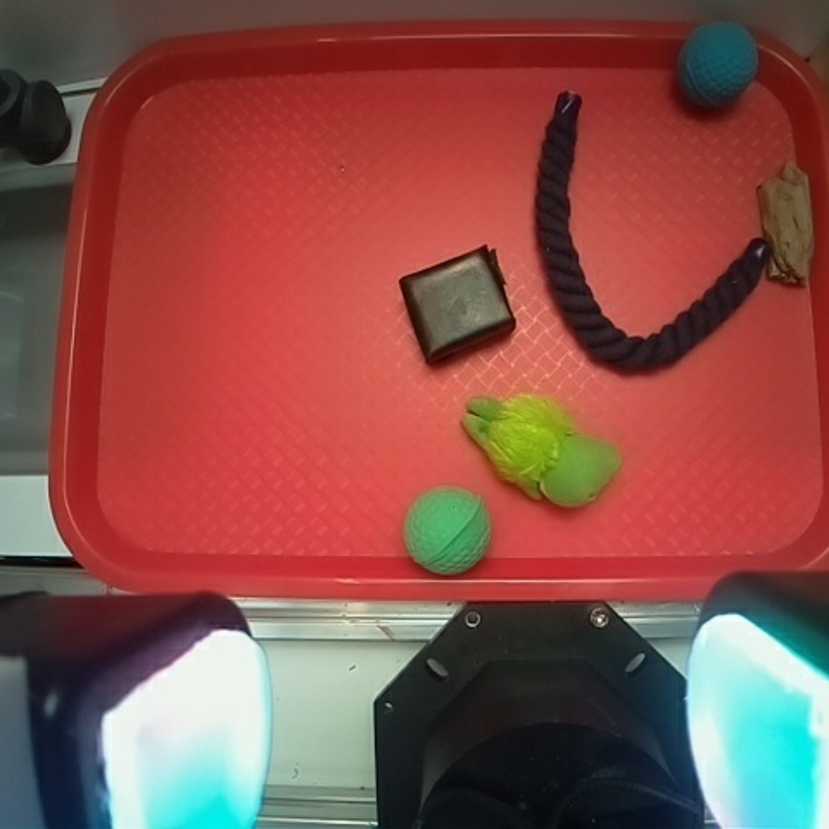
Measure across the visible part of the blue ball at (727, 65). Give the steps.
True size ≈ 4.1 cm
Edges: (677, 65), (757, 65)
Size in pixels = 757 − 677 = 80 px
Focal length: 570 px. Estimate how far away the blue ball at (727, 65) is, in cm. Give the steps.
Depth = focal length × true size ÷ size in pixels = 570 × 4.1 ÷ 80 = 29.2 cm
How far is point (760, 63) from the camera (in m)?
0.30
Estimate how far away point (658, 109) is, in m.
0.31
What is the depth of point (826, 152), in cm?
28.8
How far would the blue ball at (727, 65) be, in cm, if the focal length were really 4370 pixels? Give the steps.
Depth = focal length × true size ÷ size in pixels = 4370 × 4.1 ÷ 80 = 224.0 cm
